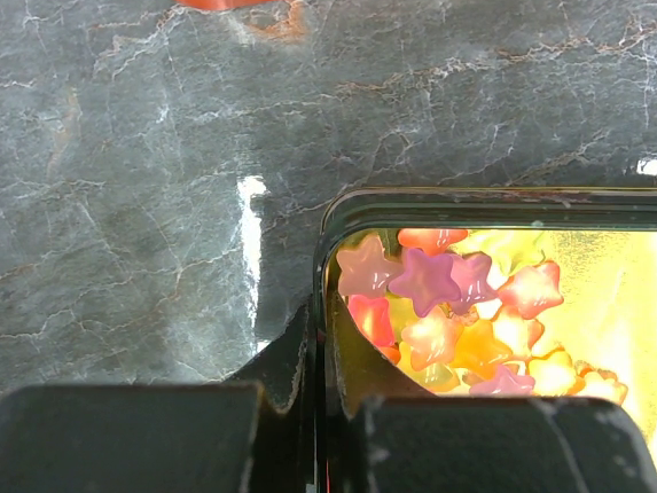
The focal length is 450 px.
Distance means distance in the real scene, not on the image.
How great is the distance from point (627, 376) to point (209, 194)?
16.9 centimetres

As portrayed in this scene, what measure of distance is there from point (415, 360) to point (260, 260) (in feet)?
0.213

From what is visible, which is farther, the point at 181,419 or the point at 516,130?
the point at 516,130

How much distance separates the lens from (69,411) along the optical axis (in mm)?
33

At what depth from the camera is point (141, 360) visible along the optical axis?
16.4 cm

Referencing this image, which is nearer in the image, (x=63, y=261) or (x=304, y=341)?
(x=304, y=341)

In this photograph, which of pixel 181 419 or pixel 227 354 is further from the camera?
pixel 227 354

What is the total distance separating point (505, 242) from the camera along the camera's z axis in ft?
0.503

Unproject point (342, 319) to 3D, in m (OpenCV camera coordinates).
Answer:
(0.004, 0.019, 0.119)

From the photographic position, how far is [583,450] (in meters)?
0.031

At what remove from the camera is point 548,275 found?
15.7cm

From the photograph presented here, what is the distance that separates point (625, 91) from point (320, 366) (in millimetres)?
134

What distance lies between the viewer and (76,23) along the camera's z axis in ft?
0.450

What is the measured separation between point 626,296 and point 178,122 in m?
0.168

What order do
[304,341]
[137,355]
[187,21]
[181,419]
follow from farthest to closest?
1. [137,355]
2. [187,21]
3. [304,341]
4. [181,419]

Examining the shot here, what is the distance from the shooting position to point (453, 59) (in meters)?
0.142

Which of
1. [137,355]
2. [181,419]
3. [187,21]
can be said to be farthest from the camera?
[137,355]

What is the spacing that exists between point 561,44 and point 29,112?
17.1cm

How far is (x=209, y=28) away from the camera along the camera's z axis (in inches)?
5.44

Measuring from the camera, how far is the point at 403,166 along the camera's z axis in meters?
0.149

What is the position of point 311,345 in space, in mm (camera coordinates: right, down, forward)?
(-4, 22, 101)

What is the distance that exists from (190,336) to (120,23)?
10.5cm

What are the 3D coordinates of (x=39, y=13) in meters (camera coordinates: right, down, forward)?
(-0.088, -0.071, 0.136)
